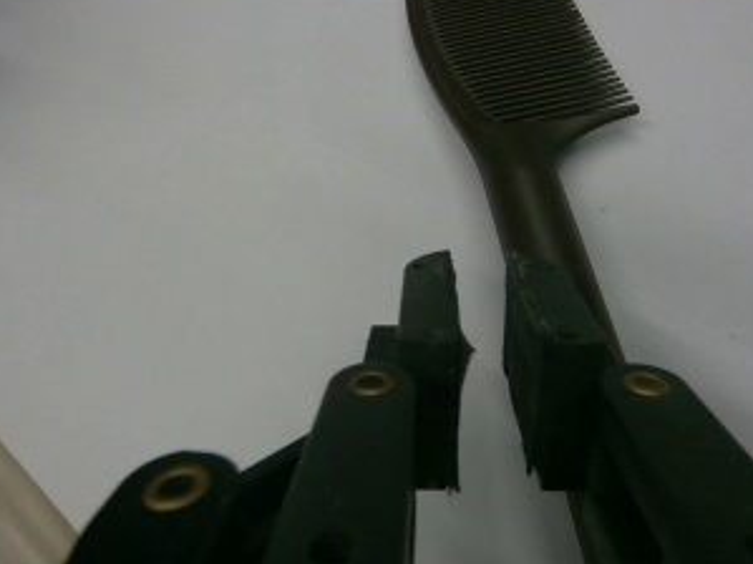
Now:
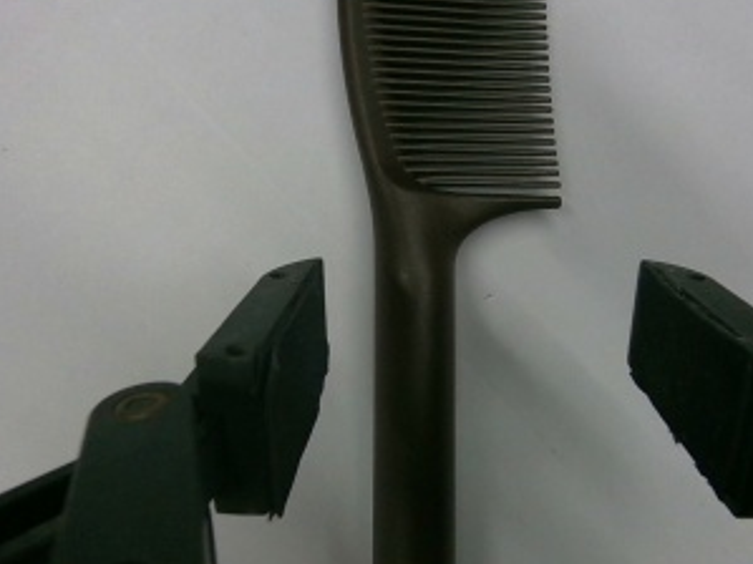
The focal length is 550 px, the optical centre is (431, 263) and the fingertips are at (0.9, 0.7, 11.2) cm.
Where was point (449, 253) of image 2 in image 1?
[547, 158]
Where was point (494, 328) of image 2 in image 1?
[618, 232]
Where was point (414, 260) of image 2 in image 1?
[516, 171]
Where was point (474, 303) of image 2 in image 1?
[590, 216]
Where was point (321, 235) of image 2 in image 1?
[439, 203]
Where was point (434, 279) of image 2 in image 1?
[541, 179]
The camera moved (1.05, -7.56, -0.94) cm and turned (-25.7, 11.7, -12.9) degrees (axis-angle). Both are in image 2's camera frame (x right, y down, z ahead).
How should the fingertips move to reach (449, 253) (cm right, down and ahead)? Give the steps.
Same point in image 1: (547, 158)
Lens distortion: small
With the camera's turn undone = (547, 158) rotated by (25.7, -11.7, 12.9) degrees = (499, -110)
Parallax in y = -110 - 253 = -363 px
Pixels from centre = -110 - 263 = -373 px
Depth = (focal length × move down - pixels from centre × move ahead) / parallax = (550 × (-7.56) - (-373) × (-0.94)) / (-363) = (-4158 - 350.62) / (-363) = -4508.62 / (-363) = 12.4 cm
Right of the camera = (x - centre x) × depth / focal length = (449 - 431) × 12.4 / 550 = 0.4 cm
Down from the camera = (y - centre y) × depth / focal length = (253 - 263) × 12.4 / 550 = -0.2 cm
From the fingertips = (right, down, depth) - fingertips = (0.4, -0.2, 12.4) - (0.9, 0.7, 11.2) = (-0.5, -0.9, 1.2) cm
Between the fingers? maybe
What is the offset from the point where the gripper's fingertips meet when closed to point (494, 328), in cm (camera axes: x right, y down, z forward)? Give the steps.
Same point in image 1: (618, 232)
Lens distortion: small
With the camera's turn undone = (618, 232) rotated by (25.7, -11.7, 12.9) degrees = (544, 5)
Parallax in y = 5 - 328 = -323 px
Pixels from centre = 5 - 263 = -258 px
Depth = (focal length × move down - pixels from centre × move ahead) / parallax = (550 × (-7.56) - (-258) × (-0.94)) / (-323) = (-4158 - 242.52) / (-323) = -4400.52 / (-323) = 13.6 cm
Right of the camera = (x - centre x) × depth / focal length = (494 - 431) × 13.6 / 550 = 1.6 cm
Down from the camera = (y - centre y) × depth / focal length = (328 - 263) × 13.6 / 550 = 1.6 cm
From the fingertips = (right, down, depth) - fingertips = (1.6, 1.6, 13.6) - (0.9, 0.7, 11.2) = (0.7, 0.9, 2.4) cm
Between the fingers? no
